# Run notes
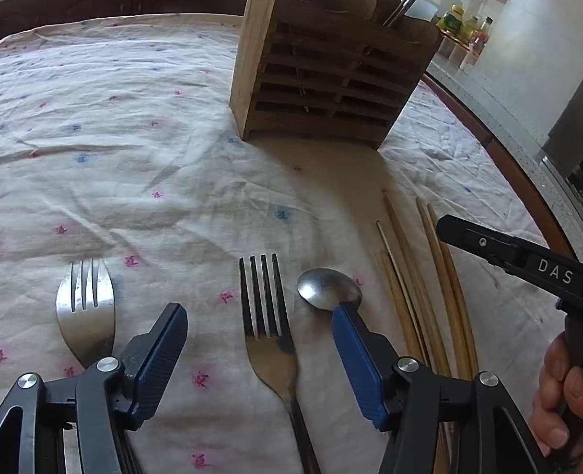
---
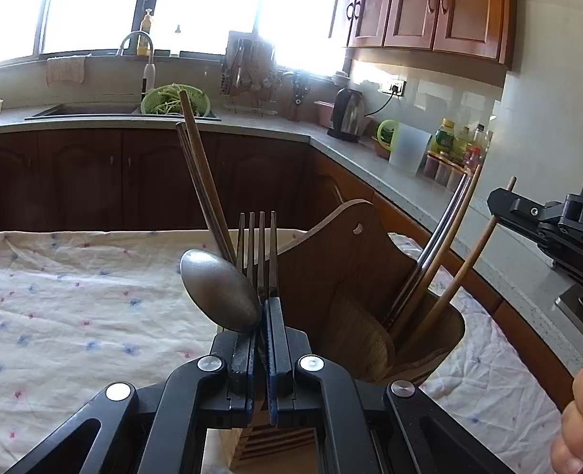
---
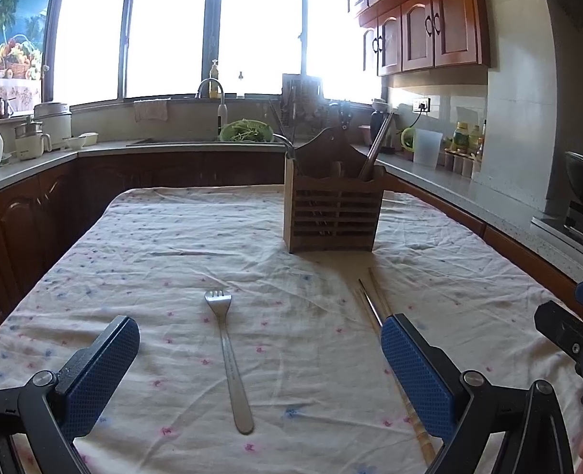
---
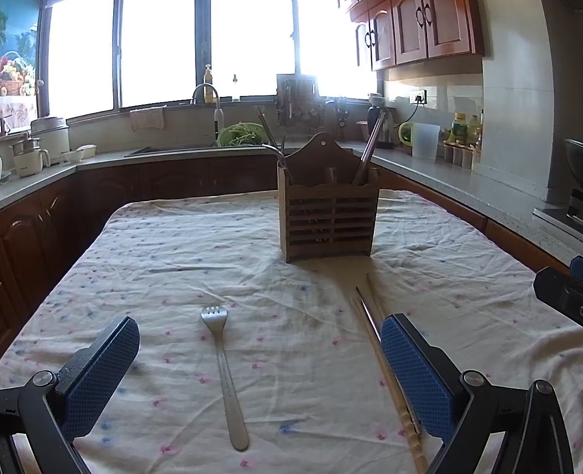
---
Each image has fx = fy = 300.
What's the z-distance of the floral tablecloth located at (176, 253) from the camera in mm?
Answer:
454 mm
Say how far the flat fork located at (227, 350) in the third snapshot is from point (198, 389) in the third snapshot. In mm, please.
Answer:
51 mm
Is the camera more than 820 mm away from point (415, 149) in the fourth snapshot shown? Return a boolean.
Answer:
true
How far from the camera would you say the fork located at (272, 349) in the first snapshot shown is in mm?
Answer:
130 mm
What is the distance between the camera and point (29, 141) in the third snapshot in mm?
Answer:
970 mm
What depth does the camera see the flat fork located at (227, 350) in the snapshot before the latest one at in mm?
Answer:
246 mm
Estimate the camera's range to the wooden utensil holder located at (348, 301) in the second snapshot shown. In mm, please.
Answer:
164 mm
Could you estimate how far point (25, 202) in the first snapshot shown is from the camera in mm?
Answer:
122 mm
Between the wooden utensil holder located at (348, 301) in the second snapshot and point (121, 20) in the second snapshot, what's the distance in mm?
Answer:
1836 mm
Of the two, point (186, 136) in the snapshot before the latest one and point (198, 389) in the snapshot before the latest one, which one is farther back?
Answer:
point (186, 136) in the snapshot before the latest one
